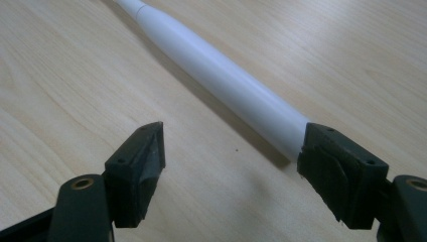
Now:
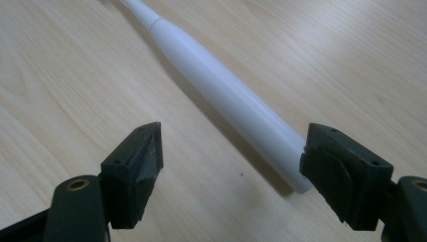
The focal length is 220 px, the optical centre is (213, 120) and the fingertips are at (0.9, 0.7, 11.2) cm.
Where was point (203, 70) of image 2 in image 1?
[191, 51]
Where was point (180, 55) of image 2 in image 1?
[167, 39]
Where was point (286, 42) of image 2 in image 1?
[272, 24]
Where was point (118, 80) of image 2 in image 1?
[107, 68]
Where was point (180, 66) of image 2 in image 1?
[168, 49]
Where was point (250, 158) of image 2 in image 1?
[243, 134]
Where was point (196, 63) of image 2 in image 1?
[184, 44]
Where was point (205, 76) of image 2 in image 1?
[194, 56]
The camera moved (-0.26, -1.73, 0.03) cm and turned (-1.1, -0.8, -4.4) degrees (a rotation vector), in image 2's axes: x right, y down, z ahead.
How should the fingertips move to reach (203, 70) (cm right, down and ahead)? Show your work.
Same point in image 1: (191, 51)
Lens distortion: small
Without the rotation = (191, 51) rotated by (1.1, 0.8, 4.4) degrees = (200, 45)
Parallax in y = 45 - 70 = -25 px
Pixels from centre = 45 - 120 = -75 px
Depth = (focal length × move down - pixels from centre × move ahead) / parallax = (220 × (-1.73) - (-75) × 0.03) / (-25) = (-380.6 - (-2.25)) / (-25) = -378.35 / (-25) = 15.1 cm
Right of the camera = (x - centre x) × depth / focal length = (203 - 213) × 15.1 / 220 = -0.7 cm
Down from the camera = (y - centre y) × depth / focal length = (70 - 120) × 15.1 / 220 = -3.4 cm
Offset = (right, down, depth) - fingertips = (-0.7, -3.4, 15.1) - (0.9, 0.7, 11.2) = (-1.6, -4.1, 3.9) cm
Is that point where the fingertips would close? no
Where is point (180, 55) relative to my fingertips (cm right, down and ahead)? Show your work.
Same point in image 1: (167, 39)
Lens distortion: small
Without the rotation = (167, 39) rotated by (1.1, 0.8, 4.4) degrees = (176, 31)
Parallax in y = 31 - 55 = -24 px
Pixels from centre = 31 - 120 = -89 px
Depth = (focal length × move down - pixels from centre × move ahead) / parallax = (220 × (-1.73) - (-89) × 0.03) / (-24) = (-380.6 - (-2.67)) / (-24) = -377.93 / (-24) = 15.7 cm
Right of the camera = (x - centre x) × depth / focal length = (180 - 213) × 15.7 / 220 = -2.4 cm
Down from the camera = (y - centre y) × depth / focal length = (55 - 120) × 15.7 / 220 = -4.6 cm
Offset = (right, down, depth) - fingertips = (-2.4, -4.6, 15.7) - (0.9, 0.7, 11.2) = (-3.3, -5.3, 4.5) cm
Is that point where the fingertips would close? no
